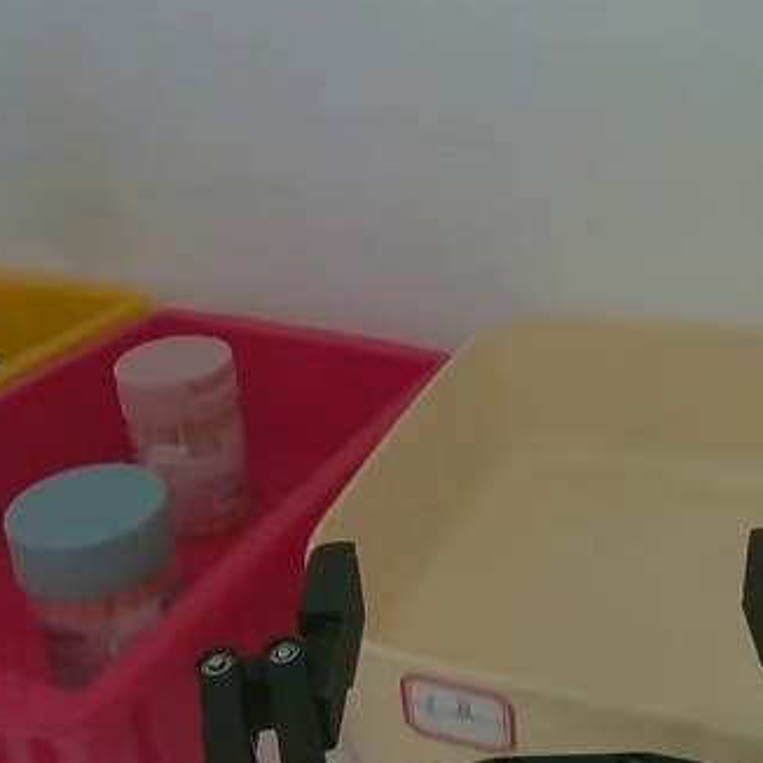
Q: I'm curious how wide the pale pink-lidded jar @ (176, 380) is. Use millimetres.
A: roughly 45 millimetres
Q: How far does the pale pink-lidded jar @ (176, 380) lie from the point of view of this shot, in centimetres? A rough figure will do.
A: Estimated at 38 centimetres.
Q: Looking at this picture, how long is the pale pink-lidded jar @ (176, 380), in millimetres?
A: Probably 88 millimetres.
